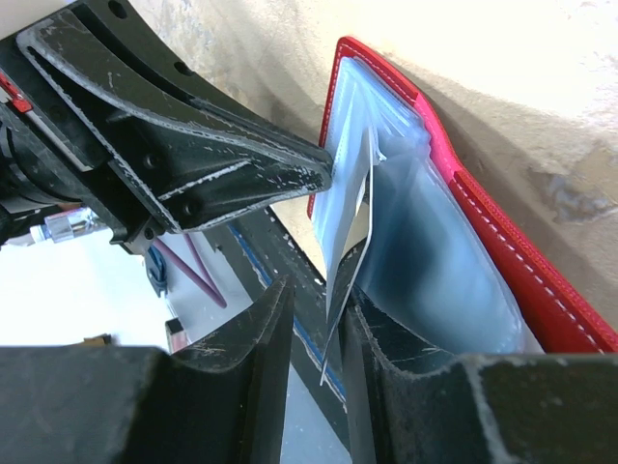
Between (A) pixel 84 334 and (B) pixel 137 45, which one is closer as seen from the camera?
(B) pixel 137 45

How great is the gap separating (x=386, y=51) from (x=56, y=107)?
0.128m

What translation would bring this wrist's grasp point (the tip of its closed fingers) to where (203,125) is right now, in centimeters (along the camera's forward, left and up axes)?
(0.4, 4.5, 6.4)

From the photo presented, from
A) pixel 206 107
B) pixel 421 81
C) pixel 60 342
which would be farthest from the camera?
pixel 60 342

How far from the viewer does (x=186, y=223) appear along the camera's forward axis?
189mm

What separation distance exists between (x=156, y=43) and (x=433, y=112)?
0.121 m

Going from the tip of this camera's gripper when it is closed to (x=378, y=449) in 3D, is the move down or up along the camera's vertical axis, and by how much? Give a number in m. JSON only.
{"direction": "down", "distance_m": 0.020}

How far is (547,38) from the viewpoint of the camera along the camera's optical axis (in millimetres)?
103

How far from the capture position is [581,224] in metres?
0.111

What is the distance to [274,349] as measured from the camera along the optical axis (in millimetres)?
95

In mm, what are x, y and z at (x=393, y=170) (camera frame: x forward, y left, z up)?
(126, -25, 22)

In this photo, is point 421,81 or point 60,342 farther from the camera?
point 60,342

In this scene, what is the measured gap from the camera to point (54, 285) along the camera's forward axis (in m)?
2.456

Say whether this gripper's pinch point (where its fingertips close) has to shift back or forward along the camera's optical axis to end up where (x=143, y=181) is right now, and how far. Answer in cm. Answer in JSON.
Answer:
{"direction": "forward", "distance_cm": 1.9}

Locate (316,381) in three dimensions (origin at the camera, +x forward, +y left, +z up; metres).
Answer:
(0.291, 0.000, -0.110)

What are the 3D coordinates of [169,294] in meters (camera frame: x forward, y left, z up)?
(0.719, 0.280, -0.107)

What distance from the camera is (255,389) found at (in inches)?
2.71

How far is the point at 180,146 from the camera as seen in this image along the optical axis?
0.167 meters

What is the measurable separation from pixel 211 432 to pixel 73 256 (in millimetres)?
3052

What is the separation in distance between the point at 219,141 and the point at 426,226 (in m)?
0.094

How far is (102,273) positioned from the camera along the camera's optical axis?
258.2cm

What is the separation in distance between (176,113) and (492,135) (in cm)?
11.8

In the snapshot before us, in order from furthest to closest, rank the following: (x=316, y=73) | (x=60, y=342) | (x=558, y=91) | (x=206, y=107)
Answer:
(x=60, y=342), (x=316, y=73), (x=206, y=107), (x=558, y=91)

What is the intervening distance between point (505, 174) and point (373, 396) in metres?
0.093

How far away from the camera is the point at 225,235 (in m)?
0.351

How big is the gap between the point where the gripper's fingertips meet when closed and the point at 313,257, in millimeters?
97
